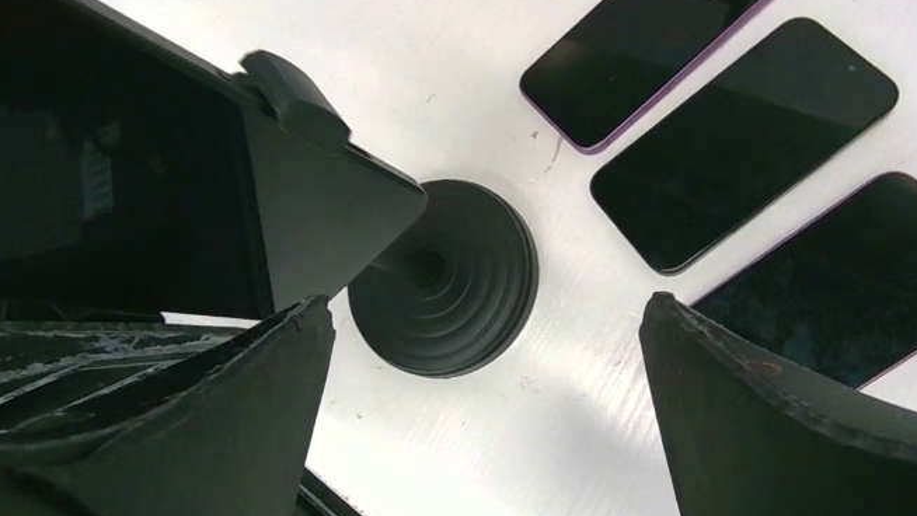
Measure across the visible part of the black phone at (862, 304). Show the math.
Real size: about 6.9 cm
Edge pixels: (808, 226), (902, 361)
Size in the image = sqrt((902 - 808)^2 + (361 - 226)^2) = 165 px
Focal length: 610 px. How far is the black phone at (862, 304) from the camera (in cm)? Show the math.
Distance from the camera = focal length * real size / size in the image = 610 * 6.9 / 165 = 25.5 cm
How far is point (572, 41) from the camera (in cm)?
36.1
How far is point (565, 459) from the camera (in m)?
0.300
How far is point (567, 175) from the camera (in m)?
0.343
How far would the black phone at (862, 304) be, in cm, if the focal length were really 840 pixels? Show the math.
Distance from the camera = focal length * real size / size in the image = 840 * 6.9 / 165 = 35.1 cm
